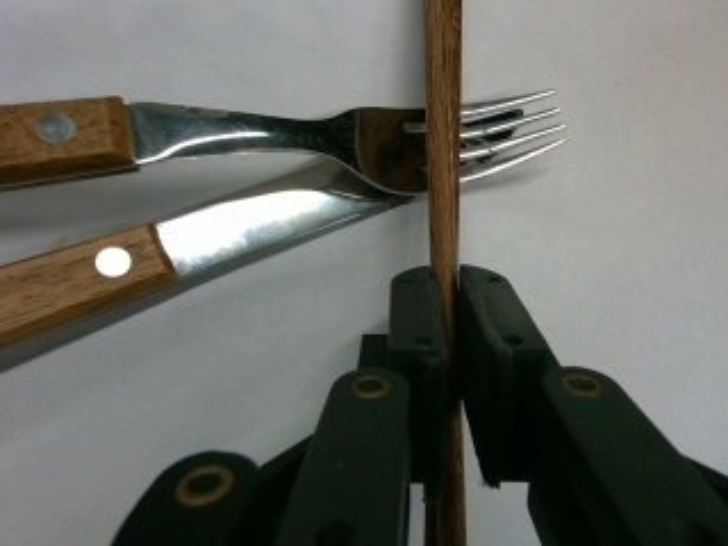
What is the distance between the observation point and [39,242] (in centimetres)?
10.3

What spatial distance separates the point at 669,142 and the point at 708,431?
9.6 centimetres

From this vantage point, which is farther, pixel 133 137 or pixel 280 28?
pixel 280 28

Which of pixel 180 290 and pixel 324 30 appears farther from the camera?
pixel 324 30

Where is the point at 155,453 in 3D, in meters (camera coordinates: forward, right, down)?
(0.100, -0.040, 0.035)

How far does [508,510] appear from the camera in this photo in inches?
4.32

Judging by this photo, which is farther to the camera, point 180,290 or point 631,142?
point 631,142

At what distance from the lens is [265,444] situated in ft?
0.345

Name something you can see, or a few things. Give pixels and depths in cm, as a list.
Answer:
- chopstick (444, 146): 10.1 cm
- wooden-handled fork (265, 130): 10.5 cm

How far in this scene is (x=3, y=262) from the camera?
0.330 ft

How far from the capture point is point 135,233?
0.329 ft

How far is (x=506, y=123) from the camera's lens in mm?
142

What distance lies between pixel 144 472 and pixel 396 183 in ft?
0.272

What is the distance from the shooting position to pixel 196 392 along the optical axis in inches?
4.10

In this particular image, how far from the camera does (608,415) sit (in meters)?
0.060

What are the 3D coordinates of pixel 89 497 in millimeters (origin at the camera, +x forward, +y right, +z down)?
(95, -50, 41)

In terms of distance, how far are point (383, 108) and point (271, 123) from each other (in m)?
0.032

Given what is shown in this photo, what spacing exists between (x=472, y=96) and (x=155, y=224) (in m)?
0.093
